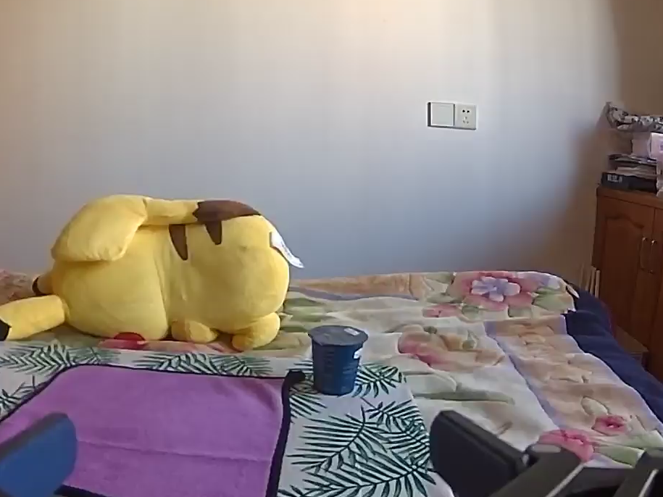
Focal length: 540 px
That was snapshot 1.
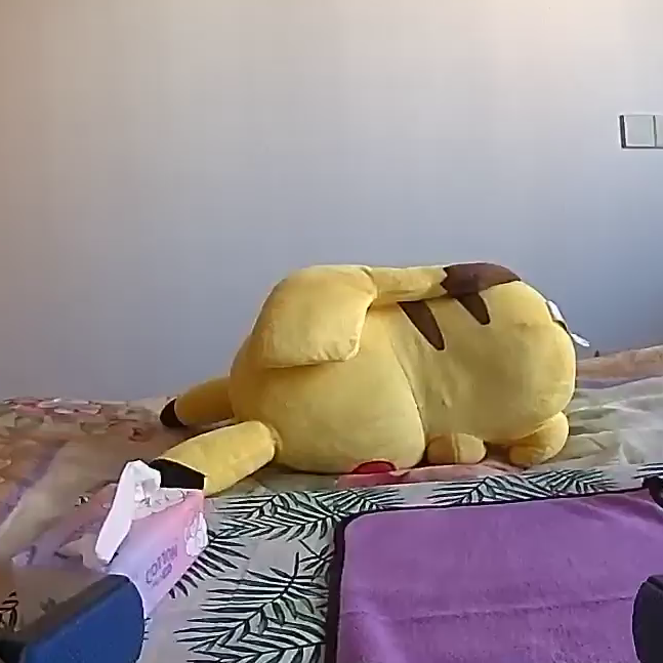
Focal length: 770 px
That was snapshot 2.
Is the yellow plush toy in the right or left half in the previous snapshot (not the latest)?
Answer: left
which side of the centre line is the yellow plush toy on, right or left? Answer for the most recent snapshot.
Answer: right
